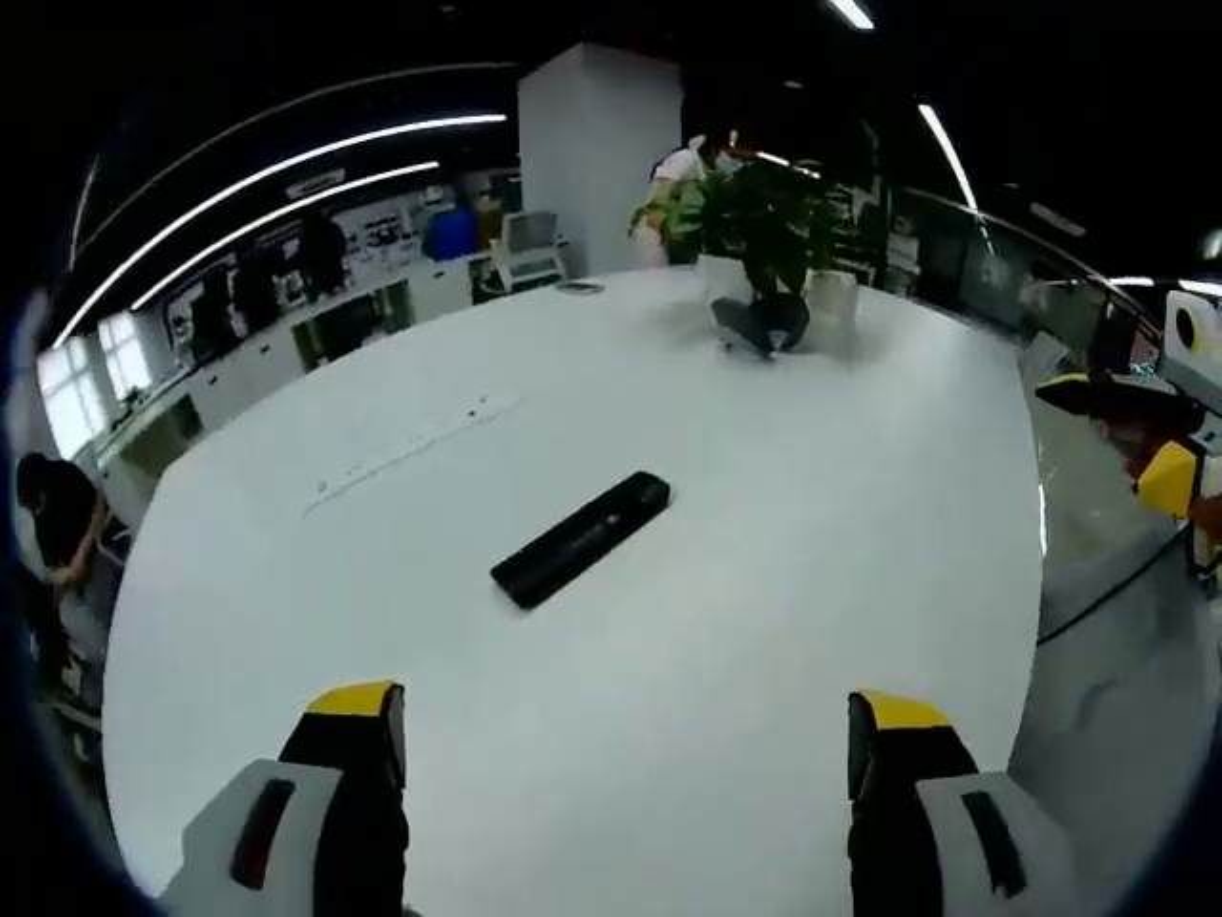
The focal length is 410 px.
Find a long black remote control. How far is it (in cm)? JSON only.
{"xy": [531, 574], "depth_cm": 26.3}
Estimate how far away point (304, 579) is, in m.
0.26
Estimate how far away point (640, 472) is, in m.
0.34
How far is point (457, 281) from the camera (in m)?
2.08
